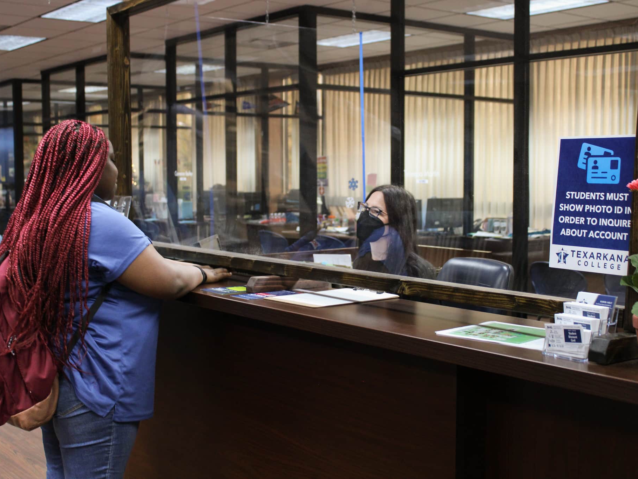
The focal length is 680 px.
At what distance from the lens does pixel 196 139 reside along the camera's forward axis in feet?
20.3

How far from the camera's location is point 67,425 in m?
1.75

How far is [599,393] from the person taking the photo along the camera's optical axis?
1.23 m

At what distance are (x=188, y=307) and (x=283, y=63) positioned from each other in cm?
340

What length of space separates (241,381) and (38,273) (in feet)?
2.56

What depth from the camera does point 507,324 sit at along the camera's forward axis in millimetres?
1701

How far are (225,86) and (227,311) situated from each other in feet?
12.7

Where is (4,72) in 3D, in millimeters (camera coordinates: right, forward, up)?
(-4270, 9209, 2260)

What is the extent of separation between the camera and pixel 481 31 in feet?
10.5

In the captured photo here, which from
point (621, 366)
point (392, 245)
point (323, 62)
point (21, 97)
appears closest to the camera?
point (621, 366)

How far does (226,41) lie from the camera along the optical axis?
503cm

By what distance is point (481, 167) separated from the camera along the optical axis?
11.3 feet

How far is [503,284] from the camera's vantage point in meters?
2.15

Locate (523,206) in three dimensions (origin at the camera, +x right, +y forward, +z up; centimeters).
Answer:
(81, 269, 13)

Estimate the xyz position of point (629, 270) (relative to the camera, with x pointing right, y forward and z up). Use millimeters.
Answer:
(670, 1459, -67)

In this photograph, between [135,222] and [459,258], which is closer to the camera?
[459,258]

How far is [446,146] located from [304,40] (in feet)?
6.97

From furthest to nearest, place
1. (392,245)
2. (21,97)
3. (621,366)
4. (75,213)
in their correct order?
1. (21,97)
2. (392,245)
3. (75,213)
4. (621,366)

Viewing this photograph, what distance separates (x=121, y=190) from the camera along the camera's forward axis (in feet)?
10.6

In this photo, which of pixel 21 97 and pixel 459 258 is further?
pixel 21 97

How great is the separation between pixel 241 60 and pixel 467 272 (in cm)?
348

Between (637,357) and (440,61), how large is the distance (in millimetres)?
1845

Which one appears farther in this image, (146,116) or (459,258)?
(146,116)
